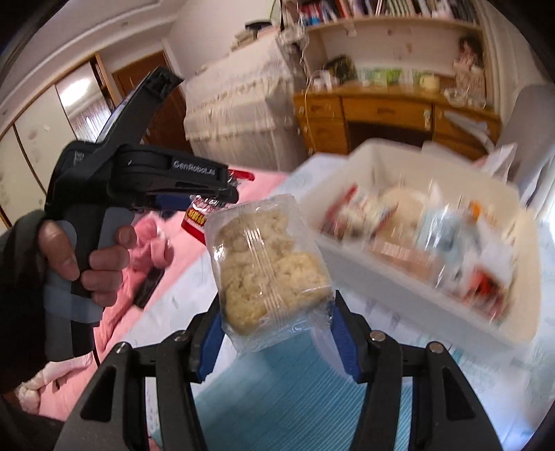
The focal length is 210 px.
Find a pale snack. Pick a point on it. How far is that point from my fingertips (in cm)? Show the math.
Where the fingertips would meet: pixel (280, 297), depth ≈ 12.9 cm
Pale snack: pixel (267, 257), depth ≈ 11.4 cm
Forward = object depth − fingertip depth = 11.4 − 12.9 = -1.5 cm
Right of the fingertips ≈ -0.7 cm
Down from the fingertips ≈ -2.7 cm
Distance = √(forward² + right² + down²) = √((-1.5)² + (-0.7)² + (-2.7)²) = 3.2 cm
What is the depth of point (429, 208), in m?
0.232
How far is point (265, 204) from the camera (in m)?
0.134
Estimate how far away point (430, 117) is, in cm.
65.8
